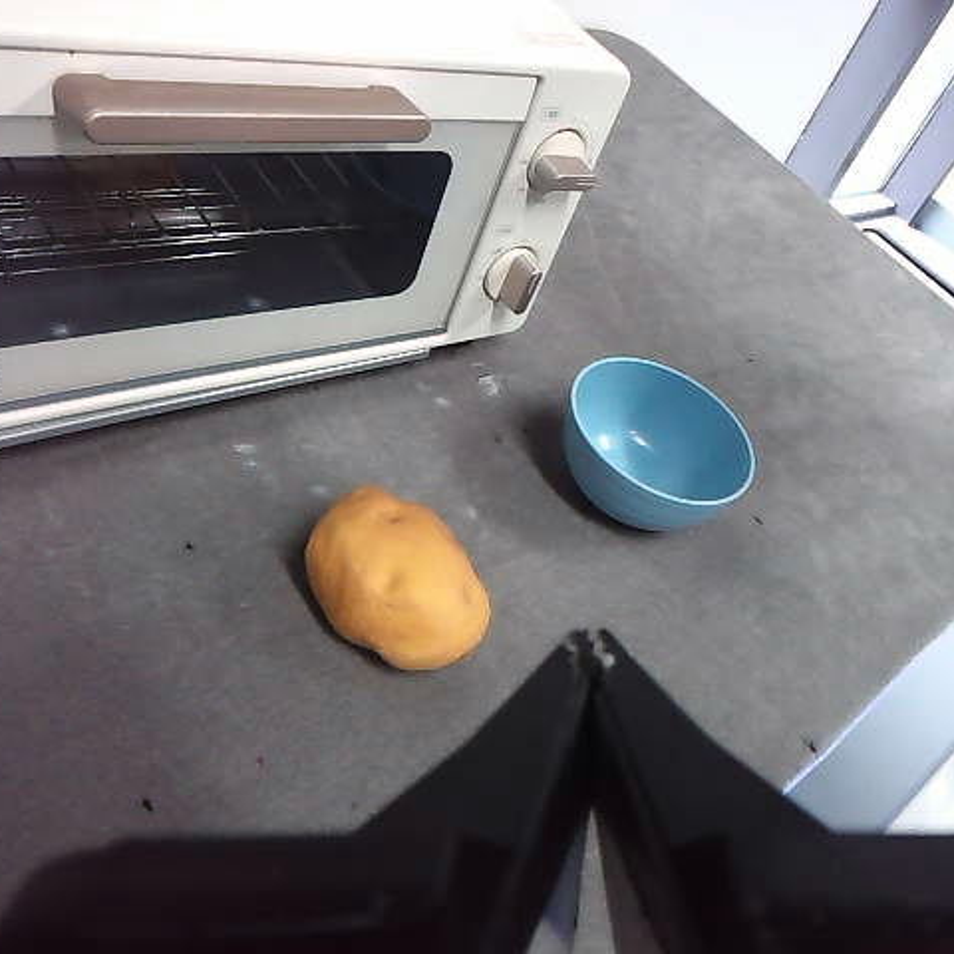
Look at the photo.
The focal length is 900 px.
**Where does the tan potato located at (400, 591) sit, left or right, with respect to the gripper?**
left

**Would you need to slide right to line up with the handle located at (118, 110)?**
no

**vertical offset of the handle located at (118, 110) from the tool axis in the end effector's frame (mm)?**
80mm up

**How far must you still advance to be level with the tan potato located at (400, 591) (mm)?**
240mm

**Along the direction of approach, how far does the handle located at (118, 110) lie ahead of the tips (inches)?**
8in

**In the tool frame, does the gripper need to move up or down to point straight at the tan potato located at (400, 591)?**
down

